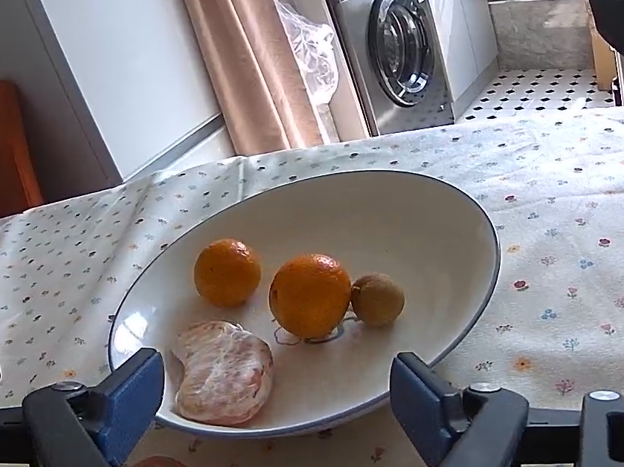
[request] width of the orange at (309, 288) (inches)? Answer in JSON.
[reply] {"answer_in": 1.5}
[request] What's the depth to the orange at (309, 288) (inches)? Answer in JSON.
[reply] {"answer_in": 10.4}
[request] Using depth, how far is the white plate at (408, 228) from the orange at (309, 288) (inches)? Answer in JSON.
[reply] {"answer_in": 3.3}
